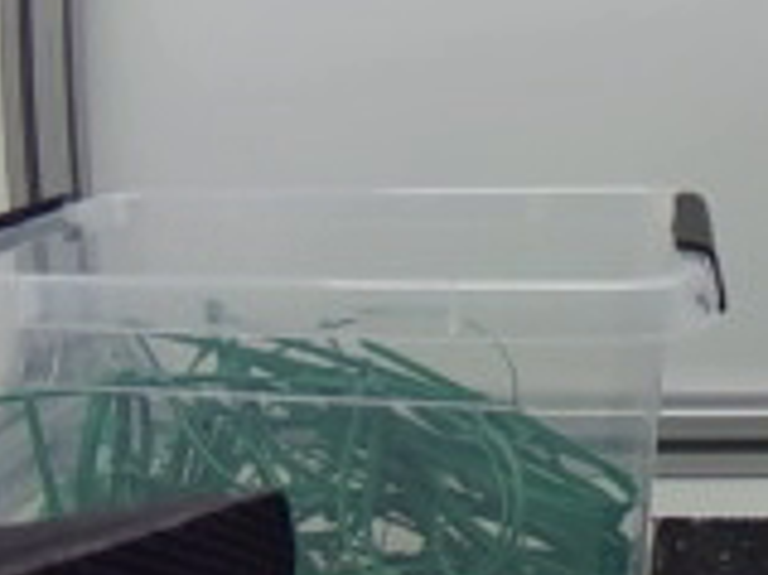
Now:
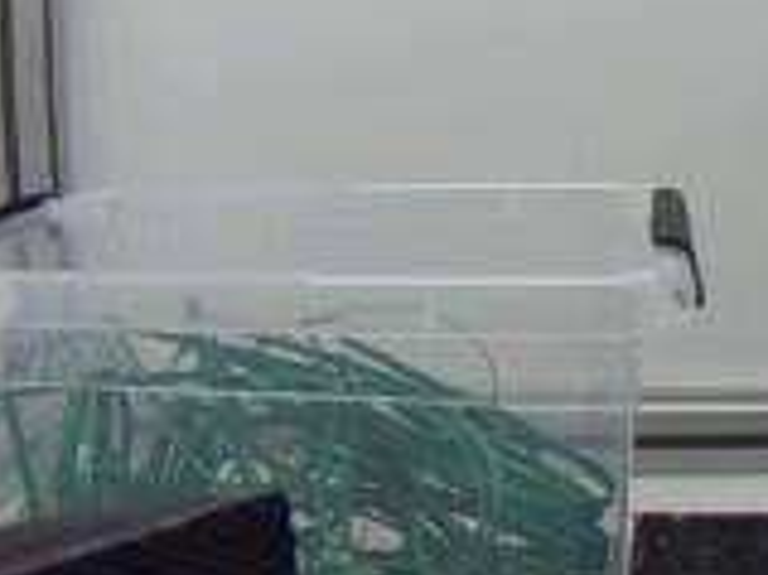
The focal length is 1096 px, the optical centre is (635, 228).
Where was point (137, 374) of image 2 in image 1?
[157, 376]
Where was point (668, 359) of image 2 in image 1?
[691, 364]
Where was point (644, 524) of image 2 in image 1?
[664, 528]
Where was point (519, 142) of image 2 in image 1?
[539, 146]
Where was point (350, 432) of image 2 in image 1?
[371, 436]
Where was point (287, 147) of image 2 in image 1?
[307, 150]
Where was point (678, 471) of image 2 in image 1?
[700, 475]
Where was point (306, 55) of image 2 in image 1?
[326, 58]
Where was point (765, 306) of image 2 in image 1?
out of view
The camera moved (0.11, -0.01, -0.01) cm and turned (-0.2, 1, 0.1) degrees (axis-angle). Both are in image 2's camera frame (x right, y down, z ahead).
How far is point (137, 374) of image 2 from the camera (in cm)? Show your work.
In image 1: (157, 376)
Lens distortion: too large to triangulate
Estimated depth ≈ 31.5 cm
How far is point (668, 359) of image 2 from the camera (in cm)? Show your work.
In image 1: (691, 364)
Lens distortion: small
Corrected for the turn = (691, 364) rotated by (0.2, -1, -0.1) degrees = (672, 360)
Disparity in x = 672 - 668 = 4 px, too small to triangulate
Estimated depth ≈ 64.4 cm
